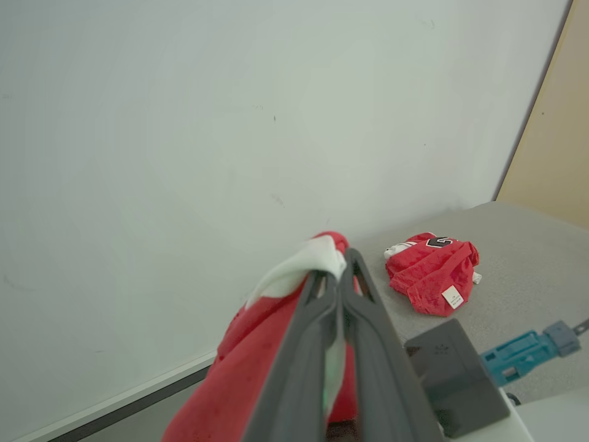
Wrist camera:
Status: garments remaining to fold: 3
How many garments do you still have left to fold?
3 garments
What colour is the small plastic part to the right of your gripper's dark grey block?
Teal blue
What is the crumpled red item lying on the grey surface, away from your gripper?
A piece of fabric, probably clothing
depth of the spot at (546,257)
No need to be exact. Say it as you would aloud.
sixty-six centimetres
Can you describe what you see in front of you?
My gripper is holding a red and white piece of fabric, with another crumpled red one lying on a grey surface near a pale wall.
